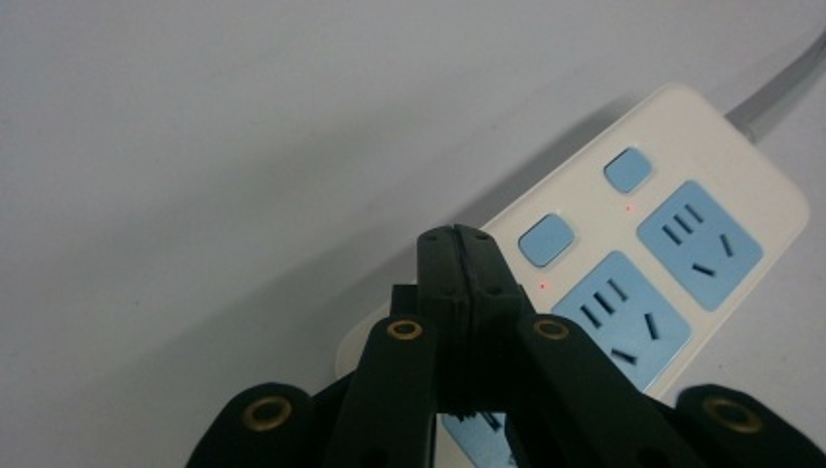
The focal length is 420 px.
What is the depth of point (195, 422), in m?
0.132
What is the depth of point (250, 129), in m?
0.164
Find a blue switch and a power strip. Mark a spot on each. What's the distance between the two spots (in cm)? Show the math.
Blue switch: pixel (630, 168), depth ≈ 14.7 cm
Power strip: pixel (645, 234), depth ≈ 14.0 cm
Difference in the image plane ≈ 2.3 cm
Depth difference = 14.7 - 14.0 = 0.7 cm
Distance = √(difference in the image plane² + depth difference²) = √(2.3² + 0.7²) = 2.4 cm
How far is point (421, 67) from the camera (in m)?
0.183
